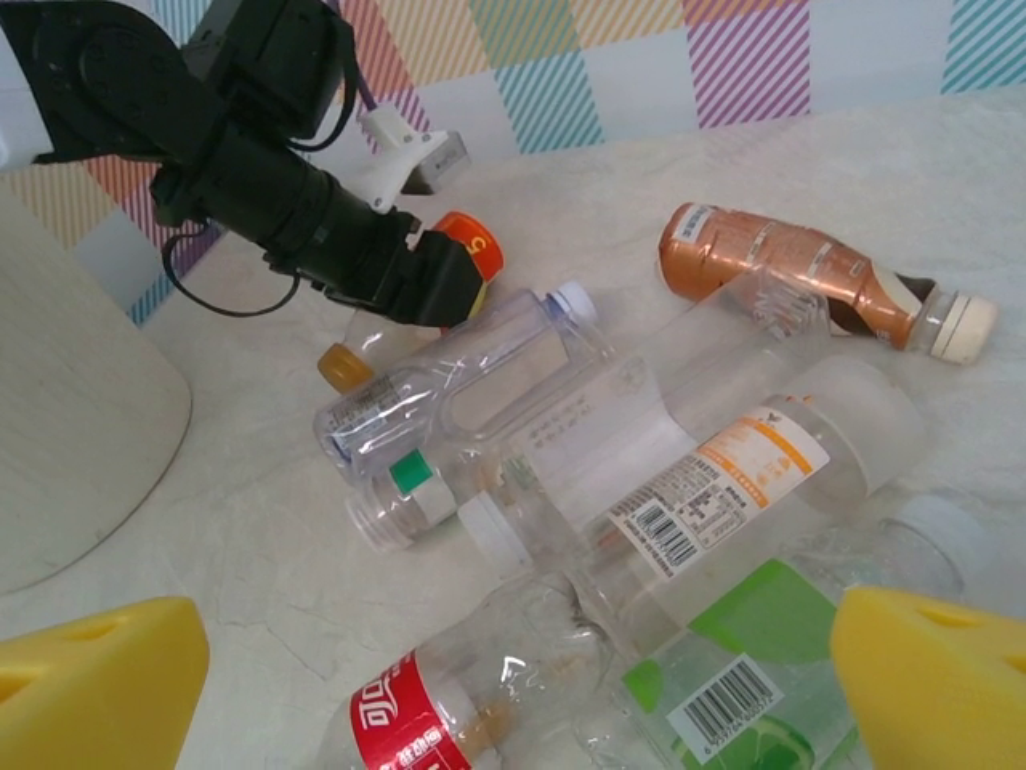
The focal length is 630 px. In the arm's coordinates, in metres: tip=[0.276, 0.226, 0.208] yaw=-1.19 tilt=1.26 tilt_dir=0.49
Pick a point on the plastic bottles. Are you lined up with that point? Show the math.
Plastic bottles: at (609, 466)
Spot straight below the gripper: below the picture
Gap right in the picture ≈ -0.008 m
Gap up in the picture ≈ 0.158 m
Picture right, in the arm's axes = (cos(yaw), sin(yaw)) = (cos(-1.19), sin(-1.19)) = (0.372, -0.928)
Picture up, in the arm's axes = (-sin(yaw), cos(yaw)) = (0.928, 0.372)
Move = gap right × picture right + gap up × picture up = -0.008 × (0.372, -0.928) + 0.158 × (0.928, 0.372) = (0.144, 0.066) m
New position = tip + move = (0.276, 0.226) + (0.144, 0.066) = (0.420, 0.292) m
Distance to move = √(0.144² + 0.066²) = 0.158 m
Lined up (within 0.02 m)? 0.158 ≥ 0.02, so no
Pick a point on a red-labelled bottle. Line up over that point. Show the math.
Red-labelled bottle: at (425, 706)
Spot straight below the gripper: below the picture
Gap right in the picture ≈ -0.082 m
Gap up in the picture ≈ 0.038 m
Picture right, in the arm's axes = (cos(yaw), sin(yaw)) = (cos(-1.19), sin(-1.19)) = (0.372, -0.928)
Picture up, in the arm's axes = (-sin(yaw), cos(yaw)) = (0.928, 0.372)
Move = gap right × picture right + gap up × picture up = -0.082 × (0.372, -0.928) + 0.038 × (0.928, 0.372) = (0.005, 0.090) m
New position = tip + move = (0.276, 0.226) + (0.005, 0.090) = (0.281, 0.316) m
Distance to move = √(0.005² + 0.090²) = 0.090 m
Lined up already (within 0.02 m)? 0.090 ≥ 0.02, so no
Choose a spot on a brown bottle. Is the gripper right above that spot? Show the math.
Brown bottle: at (778, 262)
Spot straight below the gripper: below the picture
Gap right in the picture ≈ 0.099 m
Gap up in the picture ≈ 0.234 m
Picture right, in the arm's axes = (cos(yaw), sin(yaw)) = (cos(-1.19), sin(-1.19)) = (0.372, -0.928)
Picture up, in the arm's axes = (-sin(yaw), cos(yaw)) = (0.928, 0.372)
Move = gap right × picture right + gap up × picture up = 0.099 × (0.372, -0.928) + 0.234 × (0.928, 0.372) = (0.254, -0.005) m
New position = tip + move = (0.276, 0.226) + (0.254, -0.005) = (0.530, 0.221) m
Distance to move = √(0.254² + (-0.005)²) = 0.254 m
Lined up (within 0.02 m)? 0.254 ≥ 0.02, so no
